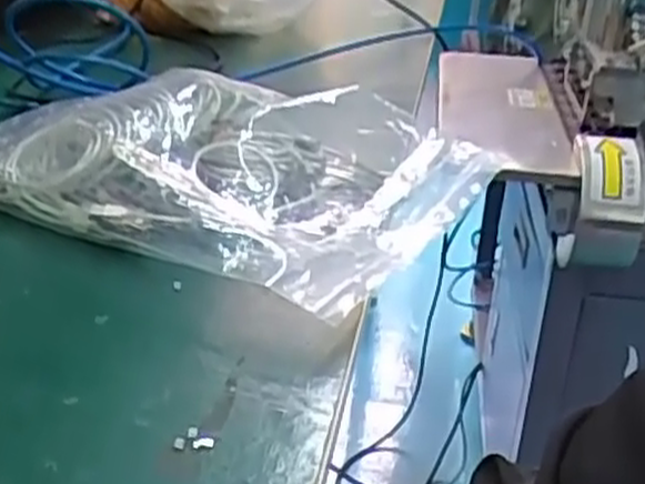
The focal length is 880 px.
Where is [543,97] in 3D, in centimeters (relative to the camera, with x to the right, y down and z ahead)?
(26.7, -17.5, 108.2)

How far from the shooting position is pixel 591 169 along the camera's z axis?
884mm

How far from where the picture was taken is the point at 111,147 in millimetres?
757

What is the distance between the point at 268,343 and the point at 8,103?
622mm

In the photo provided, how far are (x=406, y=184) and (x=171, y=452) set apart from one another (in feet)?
1.24

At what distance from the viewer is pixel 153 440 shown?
19.31 inches

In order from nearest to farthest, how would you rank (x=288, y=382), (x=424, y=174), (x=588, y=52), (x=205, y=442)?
1. (x=205, y=442)
2. (x=288, y=382)
3. (x=424, y=174)
4. (x=588, y=52)

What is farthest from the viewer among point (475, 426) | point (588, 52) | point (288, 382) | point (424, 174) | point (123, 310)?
point (475, 426)

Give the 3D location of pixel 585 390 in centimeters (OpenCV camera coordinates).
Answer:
(33.2, 18.7, 113.2)

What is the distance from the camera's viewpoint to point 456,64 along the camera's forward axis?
47.89 inches

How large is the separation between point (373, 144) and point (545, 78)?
399 mm

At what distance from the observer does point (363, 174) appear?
808 mm

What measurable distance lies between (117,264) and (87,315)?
84mm

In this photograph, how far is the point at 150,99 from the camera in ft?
2.67

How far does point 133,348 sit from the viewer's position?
1.876ft

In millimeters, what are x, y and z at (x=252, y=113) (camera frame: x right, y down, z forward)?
(-67, -123, 843)

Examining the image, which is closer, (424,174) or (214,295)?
(214,295)

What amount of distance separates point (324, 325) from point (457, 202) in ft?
0.72

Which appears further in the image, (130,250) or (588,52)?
(588,52)

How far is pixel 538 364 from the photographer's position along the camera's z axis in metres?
1.11

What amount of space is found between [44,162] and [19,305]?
8.95 inches

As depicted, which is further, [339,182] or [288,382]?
[339,182]

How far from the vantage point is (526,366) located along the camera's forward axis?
1175mm
